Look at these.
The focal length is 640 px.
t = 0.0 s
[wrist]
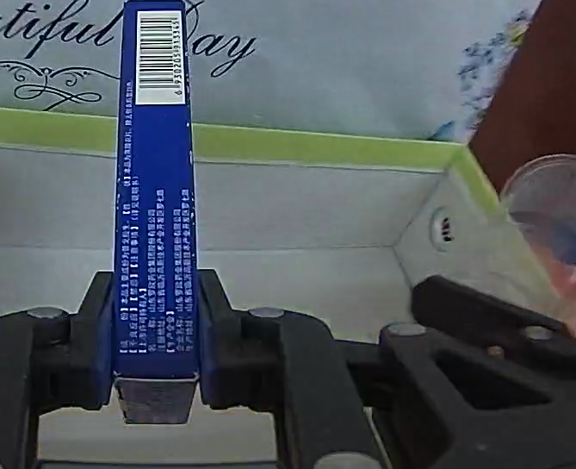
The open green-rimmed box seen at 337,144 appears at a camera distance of 315 mm.
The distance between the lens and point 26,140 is 252 mm.
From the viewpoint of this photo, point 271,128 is 307 mm away.
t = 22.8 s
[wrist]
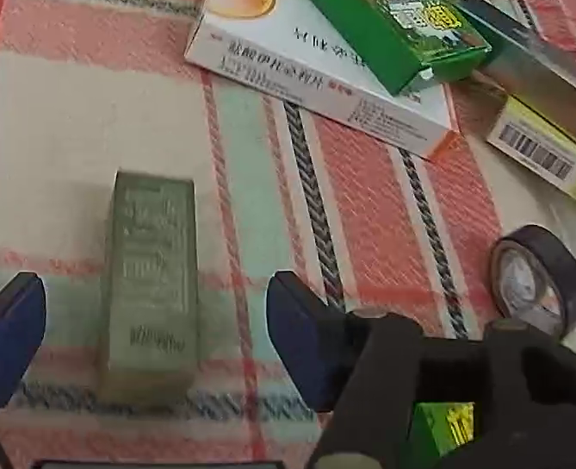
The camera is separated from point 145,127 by 211 mm.
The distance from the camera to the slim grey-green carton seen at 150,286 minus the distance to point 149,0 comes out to -97 mm.
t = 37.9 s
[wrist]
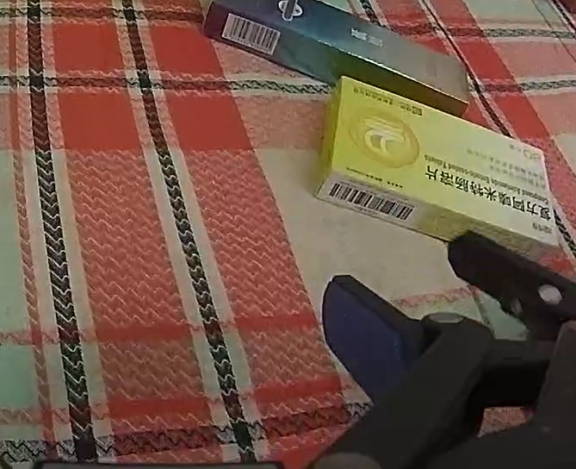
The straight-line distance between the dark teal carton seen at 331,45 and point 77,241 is 165 mm.
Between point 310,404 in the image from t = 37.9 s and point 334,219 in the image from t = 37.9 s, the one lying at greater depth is point 334,219 in the image from t = 37.9 s.
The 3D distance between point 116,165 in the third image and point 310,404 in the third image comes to 122 mm.
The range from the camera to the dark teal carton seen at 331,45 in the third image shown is 314 mm.
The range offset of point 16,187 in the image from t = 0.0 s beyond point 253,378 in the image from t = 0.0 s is 165 mm.
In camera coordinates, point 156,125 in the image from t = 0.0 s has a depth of 142 mm.
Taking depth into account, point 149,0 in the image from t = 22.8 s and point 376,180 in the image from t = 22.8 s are 117 mm apart.
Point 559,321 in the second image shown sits 220 mm from the camera.
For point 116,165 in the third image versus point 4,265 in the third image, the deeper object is point 116,165 in the third image.
